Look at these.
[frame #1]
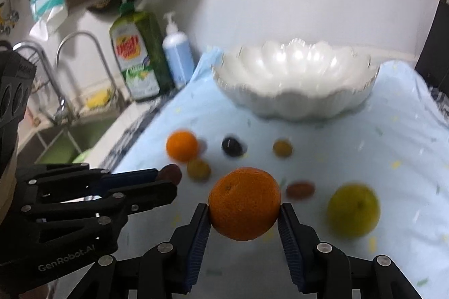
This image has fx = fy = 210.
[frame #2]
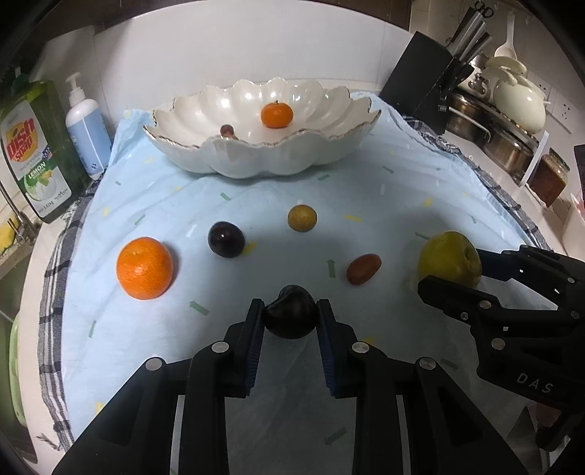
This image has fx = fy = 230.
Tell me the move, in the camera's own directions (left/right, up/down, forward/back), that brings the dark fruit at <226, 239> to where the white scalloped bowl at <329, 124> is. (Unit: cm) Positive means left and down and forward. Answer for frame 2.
(-10.2, -17.0, 12.8)
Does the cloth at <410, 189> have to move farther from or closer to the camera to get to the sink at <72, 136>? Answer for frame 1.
farther
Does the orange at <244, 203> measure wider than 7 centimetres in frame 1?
No
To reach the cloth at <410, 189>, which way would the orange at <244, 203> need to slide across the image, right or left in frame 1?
right
